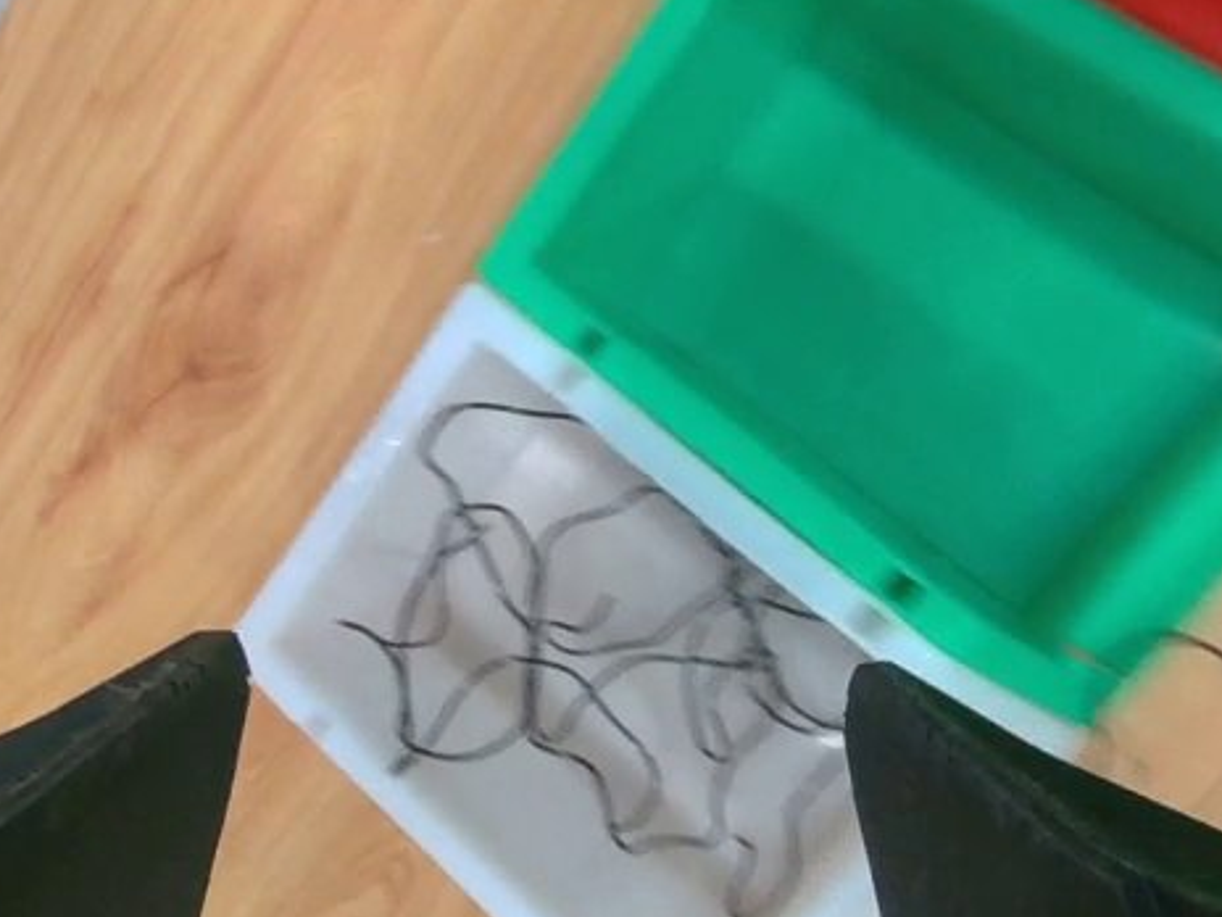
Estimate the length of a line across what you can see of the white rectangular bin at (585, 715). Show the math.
Physical size: about 11.8 cm
Edge pixels: (483, 905), (769, 520)
Size in the image = sqrt((769 - 483)^2 + (905 - 520)^2) = 480 px
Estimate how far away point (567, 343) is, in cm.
26.6
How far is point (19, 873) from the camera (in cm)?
8.7
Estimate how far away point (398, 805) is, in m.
0.288
